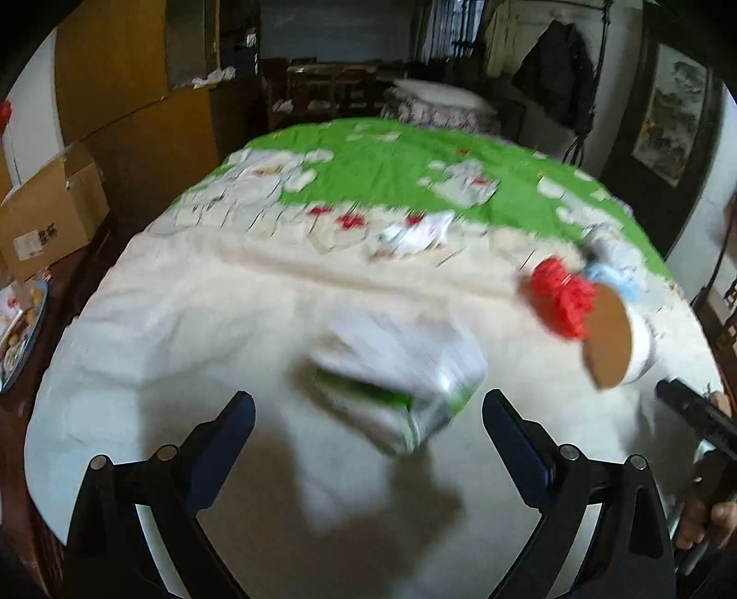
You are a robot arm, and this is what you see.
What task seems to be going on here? A gripper seems to be picking up or tidying small items.
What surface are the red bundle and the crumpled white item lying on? A bed with a floral sheet
What's the extra depth of pixel (330, 188) beyond the cream bedspread at (184, 332)? 139 mm
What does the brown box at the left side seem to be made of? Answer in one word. Cardboard
